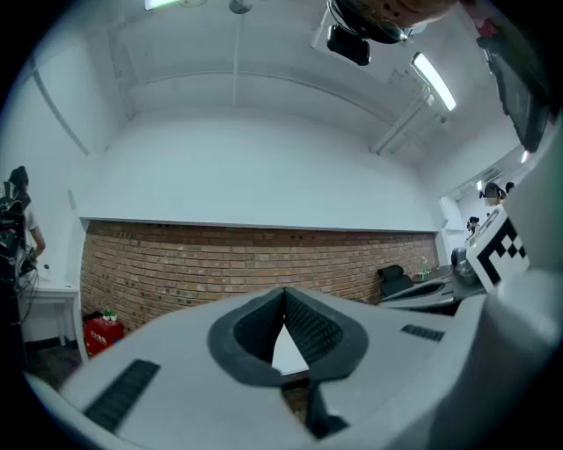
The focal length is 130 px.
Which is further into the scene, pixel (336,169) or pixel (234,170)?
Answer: pixel (336,169)
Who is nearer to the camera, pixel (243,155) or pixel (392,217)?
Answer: pixel (243,155)
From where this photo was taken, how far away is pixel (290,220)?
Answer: 1.00 m
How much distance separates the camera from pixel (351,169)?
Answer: 1.39 m
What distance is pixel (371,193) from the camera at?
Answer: 1.35 m
